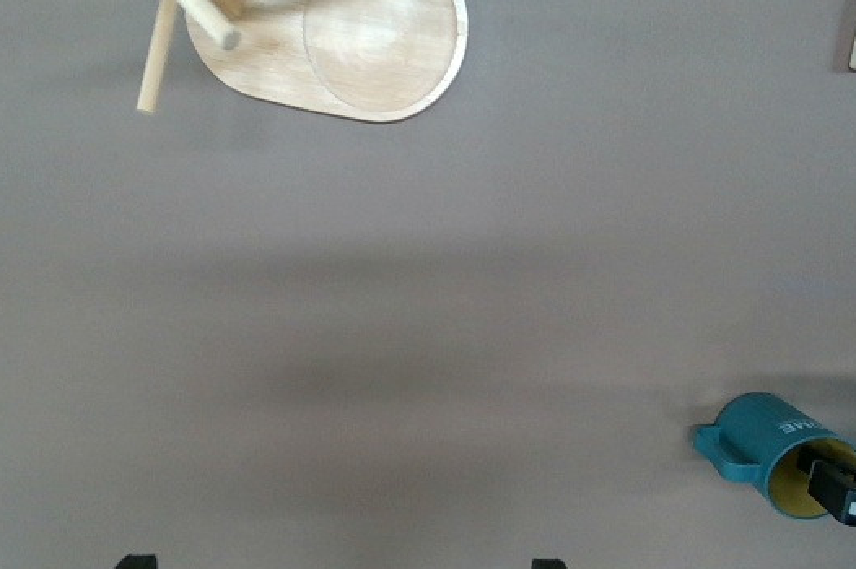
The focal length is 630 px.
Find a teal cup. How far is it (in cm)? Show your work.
Pixel: (752, 443)
Edges: (754, 487), (802, 412)
Span in pixels = √((802 - 754)² + (487 - 412)²) = 89 px
Actual span ≈ 7.7 cm
Depth = focal length · actual span / span in pixels = 630 · 7.7 / 89 = 54.5 cm
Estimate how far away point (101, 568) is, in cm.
64.3
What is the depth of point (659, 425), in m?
0.598
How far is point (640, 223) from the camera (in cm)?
53.8
